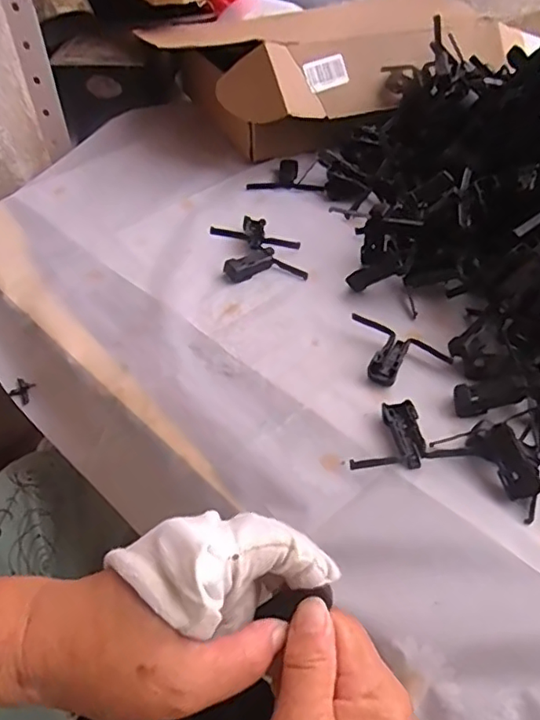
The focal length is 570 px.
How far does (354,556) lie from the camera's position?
12.87 inches

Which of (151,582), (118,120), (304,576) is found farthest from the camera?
(118,120)

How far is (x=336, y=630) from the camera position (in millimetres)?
255

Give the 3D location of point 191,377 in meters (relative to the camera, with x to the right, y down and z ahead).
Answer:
(-0.058, 0.013, 0.425)

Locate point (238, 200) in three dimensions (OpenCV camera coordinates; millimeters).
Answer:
(-34, -170, 610)

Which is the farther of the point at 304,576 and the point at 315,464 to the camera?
the point at 315,464

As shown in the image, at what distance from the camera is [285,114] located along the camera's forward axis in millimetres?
583

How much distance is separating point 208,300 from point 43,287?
15.4 cm

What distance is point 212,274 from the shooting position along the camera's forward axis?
0.515 metres

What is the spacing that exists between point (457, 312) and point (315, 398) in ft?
0.495

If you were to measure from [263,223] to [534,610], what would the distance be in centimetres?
39.7

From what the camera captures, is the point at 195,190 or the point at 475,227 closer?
the point at 475,227

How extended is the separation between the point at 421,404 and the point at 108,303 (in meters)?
0.272

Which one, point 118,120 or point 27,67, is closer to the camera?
point 27,67

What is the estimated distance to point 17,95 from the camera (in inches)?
25.66

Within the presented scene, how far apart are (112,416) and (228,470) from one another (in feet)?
0.365

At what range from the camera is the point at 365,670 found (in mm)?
244

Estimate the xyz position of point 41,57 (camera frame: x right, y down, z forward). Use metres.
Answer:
(-0.271, -0.360, 0.683)

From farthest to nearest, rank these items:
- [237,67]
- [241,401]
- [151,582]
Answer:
[237,67], [241,401], [151,582]

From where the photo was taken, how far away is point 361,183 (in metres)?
0.573

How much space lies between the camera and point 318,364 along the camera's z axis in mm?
445

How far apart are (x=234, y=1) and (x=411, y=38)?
0.302 meters

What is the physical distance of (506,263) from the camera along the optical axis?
429mm
